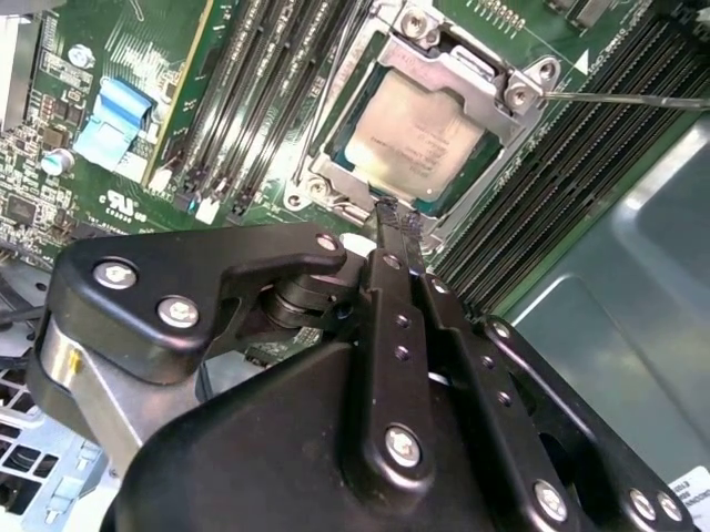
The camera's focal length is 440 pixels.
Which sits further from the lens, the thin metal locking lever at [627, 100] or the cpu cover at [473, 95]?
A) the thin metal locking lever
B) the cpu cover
B
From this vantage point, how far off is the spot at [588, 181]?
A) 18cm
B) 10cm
A
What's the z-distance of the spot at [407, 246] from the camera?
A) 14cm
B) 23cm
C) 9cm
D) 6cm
A
